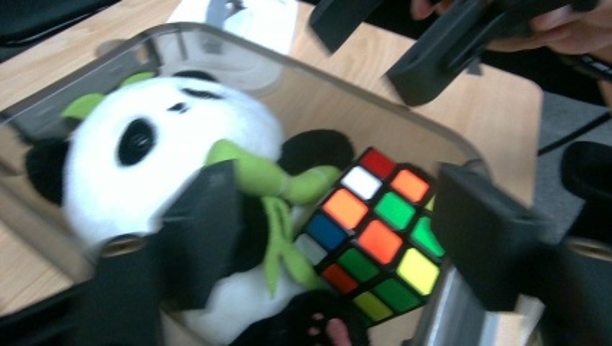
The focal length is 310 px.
<question>Range to pixel (x=71, y=182)?</question>
<answer>Its depth is about 6.4 inches.</answer>
<question>Based on this photo, what's the distance between pixel (x=426, y=111) and pixel (x=544, y=248)?</question>
<answer>Somewhere around 13.3 inches.</answer>
<question>what depth is pixel (x=448, y=219) at</question>
<answer>Close to 3.5 inches.</answer>
<question>What's the 3D distance pixel (x=71, y=182) to pixel (x=296, y=283)?</question>
<answer>It's about 5.1 inches.</answer>
<question>Please determine whether pixel (x=608, y=150) is closer to the camera than pixel (x=344, y=238). True or false?</question>
<answer>false</answer>
<question>Pixel (x=426, y=111) — depth?</question>
<answer>It's 14.8 inches away.</answer>
<question>Can you tell how far pixel (x=296, y=283) is from the camera?</question>
<answer>Its depth is about 5.9 inches.</answer>
